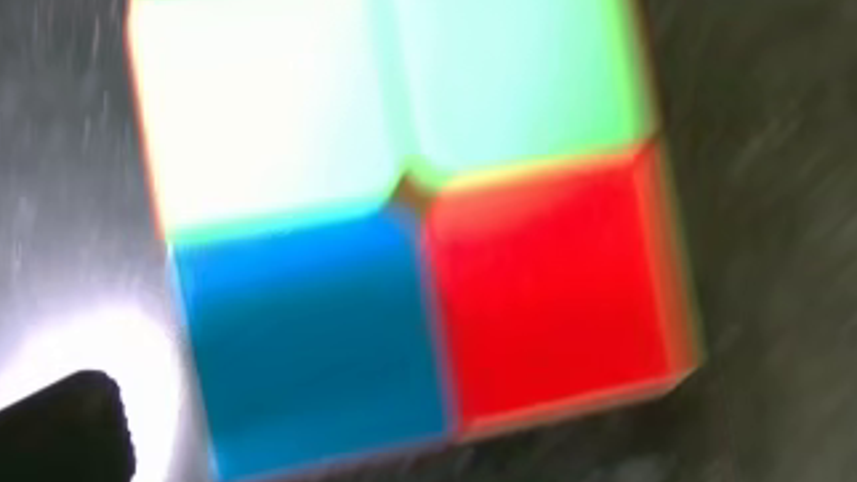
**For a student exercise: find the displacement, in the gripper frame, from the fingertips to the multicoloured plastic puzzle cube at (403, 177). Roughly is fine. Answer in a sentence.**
Shift 1 centimetre to the left, 3 centimetres up and 0 centimetres forward.

